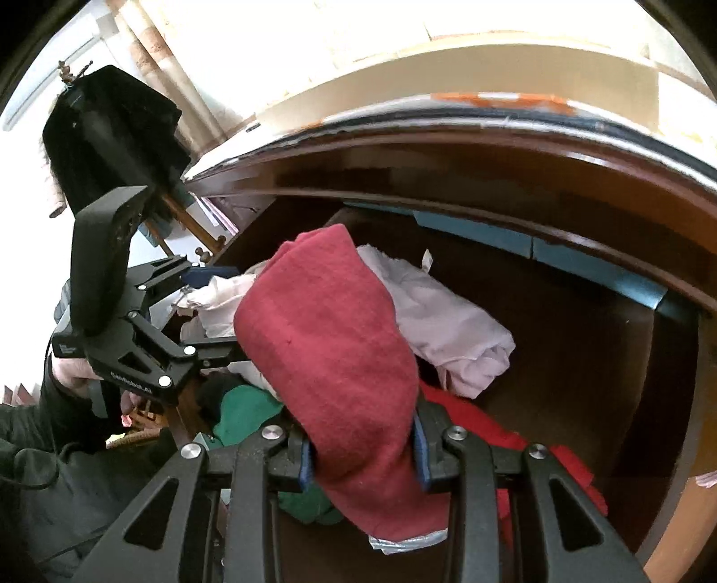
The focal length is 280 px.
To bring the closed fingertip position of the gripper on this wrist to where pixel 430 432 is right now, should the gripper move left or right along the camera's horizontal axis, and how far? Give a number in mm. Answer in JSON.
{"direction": "right", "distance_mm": 21}

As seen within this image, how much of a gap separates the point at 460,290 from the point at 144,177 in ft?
4.28

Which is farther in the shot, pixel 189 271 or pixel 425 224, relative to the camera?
pixel 425 224

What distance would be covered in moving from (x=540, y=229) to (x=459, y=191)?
42 millimetres

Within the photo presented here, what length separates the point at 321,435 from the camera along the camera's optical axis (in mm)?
76

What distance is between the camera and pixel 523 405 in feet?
0.50

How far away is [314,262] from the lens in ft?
0.28

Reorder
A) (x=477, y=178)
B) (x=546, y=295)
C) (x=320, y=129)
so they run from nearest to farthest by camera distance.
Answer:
(x=477, y=178), (x=320, y=129), (x=546, y=295)

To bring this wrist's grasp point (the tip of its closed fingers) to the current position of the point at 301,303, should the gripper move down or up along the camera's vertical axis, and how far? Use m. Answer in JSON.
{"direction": "up", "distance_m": 0.038}

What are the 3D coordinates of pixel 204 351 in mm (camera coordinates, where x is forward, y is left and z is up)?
(154, 101, -27)

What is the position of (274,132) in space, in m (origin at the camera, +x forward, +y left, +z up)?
(0.205, 0.081, 0.160)

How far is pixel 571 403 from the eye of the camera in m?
0.14

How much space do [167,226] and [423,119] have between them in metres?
1.48

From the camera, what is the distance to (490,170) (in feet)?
0.30

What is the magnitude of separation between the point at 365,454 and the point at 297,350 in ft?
0.13

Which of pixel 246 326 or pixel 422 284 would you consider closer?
pixel 246 326

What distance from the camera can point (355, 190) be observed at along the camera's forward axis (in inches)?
6.71

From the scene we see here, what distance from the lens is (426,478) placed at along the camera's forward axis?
6.5cm

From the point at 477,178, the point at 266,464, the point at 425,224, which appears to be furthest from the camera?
the point at 425,224

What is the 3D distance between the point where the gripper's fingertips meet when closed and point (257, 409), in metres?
0.08

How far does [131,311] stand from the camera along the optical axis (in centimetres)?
14.3

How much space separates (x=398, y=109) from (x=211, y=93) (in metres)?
1.41

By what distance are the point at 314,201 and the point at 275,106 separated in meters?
0.18

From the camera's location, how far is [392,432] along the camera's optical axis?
80 mm

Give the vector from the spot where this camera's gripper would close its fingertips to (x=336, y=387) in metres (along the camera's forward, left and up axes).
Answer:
(-0.051, 0.009, 0.014)

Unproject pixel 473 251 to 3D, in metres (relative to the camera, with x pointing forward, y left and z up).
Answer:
(0.241, -0.105, 0.054)

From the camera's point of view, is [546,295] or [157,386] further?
[546,295]
